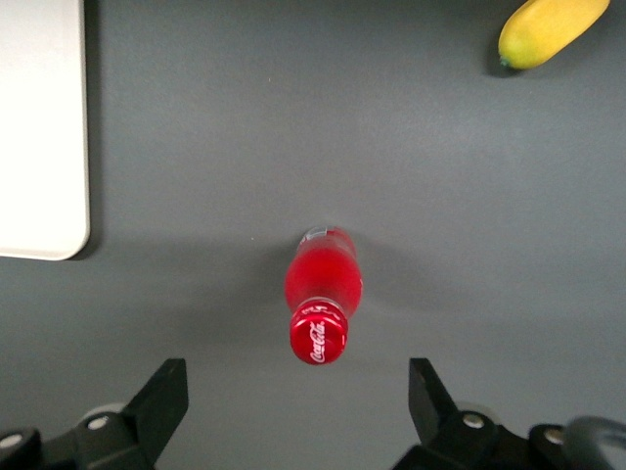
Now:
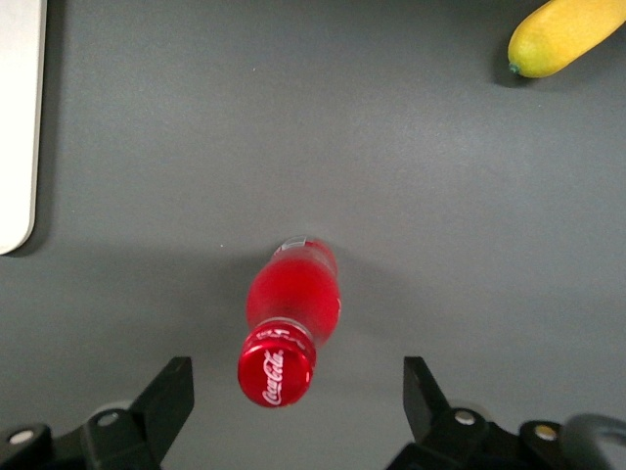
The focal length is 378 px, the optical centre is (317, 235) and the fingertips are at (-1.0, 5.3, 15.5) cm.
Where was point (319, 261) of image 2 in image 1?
[341, 248]
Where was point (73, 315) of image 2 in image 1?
[129, 306]
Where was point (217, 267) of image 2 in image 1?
[250, 258]
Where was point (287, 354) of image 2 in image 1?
[327, 324]
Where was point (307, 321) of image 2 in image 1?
[338, 299]
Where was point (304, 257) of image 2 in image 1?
[329, 245]
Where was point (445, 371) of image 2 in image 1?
[457, 337]
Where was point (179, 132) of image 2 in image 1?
[207, 141]
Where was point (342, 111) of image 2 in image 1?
[351, 111]
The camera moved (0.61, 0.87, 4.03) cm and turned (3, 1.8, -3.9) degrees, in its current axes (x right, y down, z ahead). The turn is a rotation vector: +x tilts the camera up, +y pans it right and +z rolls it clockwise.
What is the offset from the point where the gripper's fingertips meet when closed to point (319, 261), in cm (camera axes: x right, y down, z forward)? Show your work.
Same point in image 1: (341, 248)
Lens distortion: small
Corrected for the turn = (341, 248) rotated by (-3, -1.8, 3.9) degrees = (328, 269)
Parallax in x = 328 - 319 = 9 px, too small to triangulate
Estimated depth: about 23.0 cm
Right of the camera = (x - centre x) * depth / focal length = (319 - 317) * 23.0 / 378 = 0.1 cm
Down from the camera = (y - centre y) * depth / focal length = (261 - 235) * 23.0 / 378 = 1.6 cm
From the fingertips = (right, down, depth) - fingertips = (0.1, 1.6, 23.0) - (-1.0, 5.3, 15.5) = (1.1, -3.7, 7.5) cm
Is that point where the fingertips would close? no
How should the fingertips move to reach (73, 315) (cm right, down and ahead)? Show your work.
Same point in image 1: (129, 306)
Lens distortion: small
Corrected for the turn = (129, 306) rotated by (-3, -1.8, 3.9) degrees = (107, 314)
Parallax in x = 107 - 73 = 34 px
Pixels from centre = 107 - 317 = -210 px
Depth = (focal length * move right - pixels from centre * move ahead) / parallax = (378 * 0.61 - (-210) * 4.03) / 34 = (230.58 - (-846.3)) / 34 = 1076.88 / 34 = 31.7 cm
Right of the camera: about -20.7 cm
Down from the camera: about 6.8 cm
From the fingertips = (right, down, depth) - fingertips = (-20.7, 6.8, 31.7) - (-1.0, 5.3, 15.5) = (-19.7, 1.5, 16.2) cm
Is that point where the fingertips would close? no
